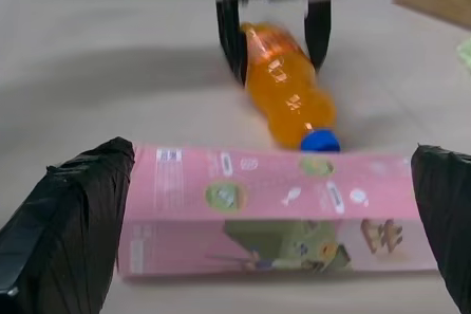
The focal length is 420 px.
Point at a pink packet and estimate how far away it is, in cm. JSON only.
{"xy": [208, 209], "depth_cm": 22.2}
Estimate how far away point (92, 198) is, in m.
0.08
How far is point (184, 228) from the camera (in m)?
0.22
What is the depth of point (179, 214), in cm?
21.8
